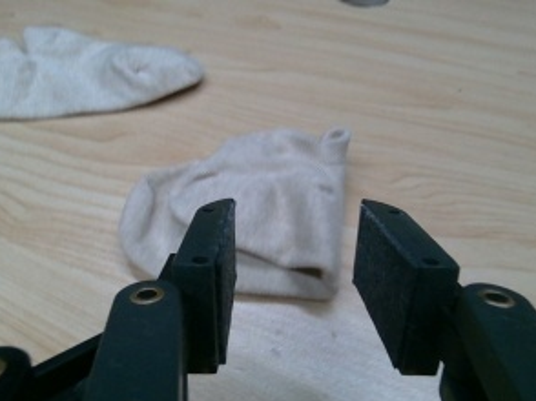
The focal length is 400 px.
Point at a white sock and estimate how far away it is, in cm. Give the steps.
Position in the image: (276, 168)
Endpoints: (128, 199), (342, 215)
Span in pixels = √((342 − 128)² + (215 − 199)²) = 215 px
Physical span ≈ 9.2 cm
Depth = focal length × physical span / span in pixels = 400 × 9.2 / 215 = 17.1 cm
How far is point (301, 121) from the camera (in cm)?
22.9
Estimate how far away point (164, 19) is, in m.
0.319
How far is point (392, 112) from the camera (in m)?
0.234
